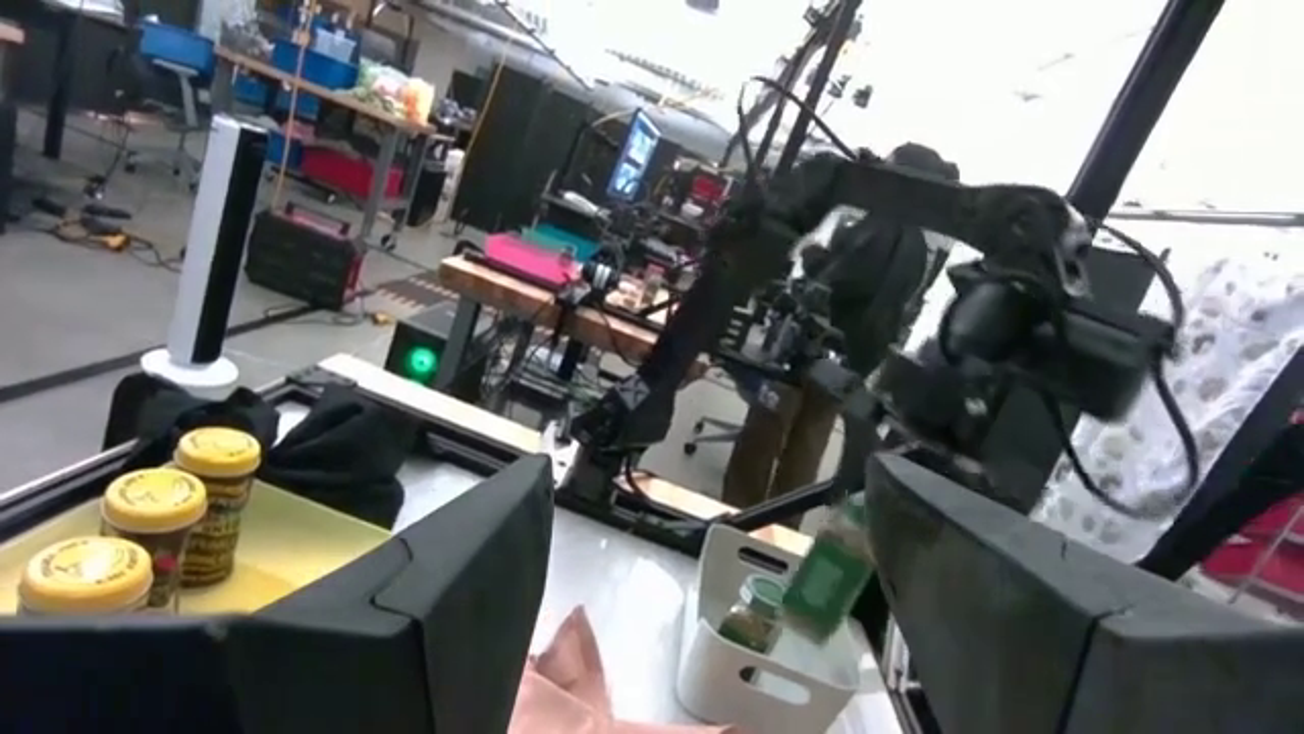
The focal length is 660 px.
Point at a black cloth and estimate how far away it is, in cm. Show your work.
Location: (337, 457)
Edge pixels: (115, 401), (400, 465)
Span in pixels = √((400 - 115)² + (465 - 401)²) = 292 px
Real span ≈ 27.0 cm
Distance = focal length · real span / span in pixels = 660 · 27.0 / 292 = 61.0 cm
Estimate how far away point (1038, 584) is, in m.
0.065
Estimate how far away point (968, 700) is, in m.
0.077
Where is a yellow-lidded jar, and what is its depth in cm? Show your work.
Location: (219, 451)
Edge pixels: (216, 429), (216, 582)
Span in pixels = 582 - 429 = 153 px
Real span ≈ 11.5 cm
Distance = focal length · real span / span in pixels = 660 · 11.5 / 153 = 49.6 cm
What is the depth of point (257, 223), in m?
3.418
